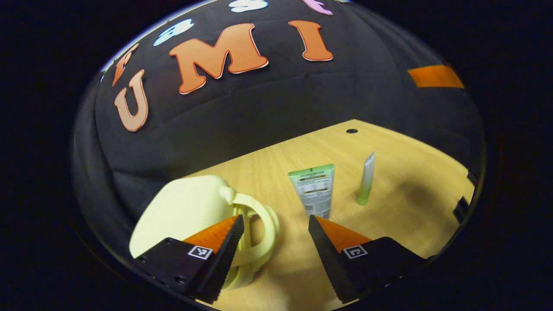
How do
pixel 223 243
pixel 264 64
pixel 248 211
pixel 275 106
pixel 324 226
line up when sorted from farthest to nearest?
pixel 275 106
pixel 264 64
pixel 248 211
pixel 324 226
pixel 223 243

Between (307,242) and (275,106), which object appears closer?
(307,242)

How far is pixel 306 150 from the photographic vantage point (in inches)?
21.05

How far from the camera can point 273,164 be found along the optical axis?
51.2cm

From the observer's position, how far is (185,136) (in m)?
0.510

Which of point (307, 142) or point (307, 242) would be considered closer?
point (307, 242)

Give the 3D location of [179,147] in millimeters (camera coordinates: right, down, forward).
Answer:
(-452, -61, 533)

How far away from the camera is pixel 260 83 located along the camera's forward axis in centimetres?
44.9

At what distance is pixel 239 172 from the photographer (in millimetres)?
530

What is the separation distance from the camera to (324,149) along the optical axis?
50.3cm

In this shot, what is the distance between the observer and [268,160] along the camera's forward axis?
0.550 metres

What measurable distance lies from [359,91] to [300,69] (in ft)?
1.043

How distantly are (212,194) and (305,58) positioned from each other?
596 millimetres

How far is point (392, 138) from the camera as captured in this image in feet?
1.393

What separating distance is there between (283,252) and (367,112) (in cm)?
77.4

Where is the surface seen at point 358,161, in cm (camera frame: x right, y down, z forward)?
(26.0, 1.0, 38.2)

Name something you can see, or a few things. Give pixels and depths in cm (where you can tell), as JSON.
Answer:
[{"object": "worktop", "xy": [401, 181]}, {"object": "slim pale-green tube", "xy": [366, 179], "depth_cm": 20.3}, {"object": "green-topped tube", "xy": [315, 190], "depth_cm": 17.1}]

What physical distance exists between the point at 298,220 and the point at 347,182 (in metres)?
0.169
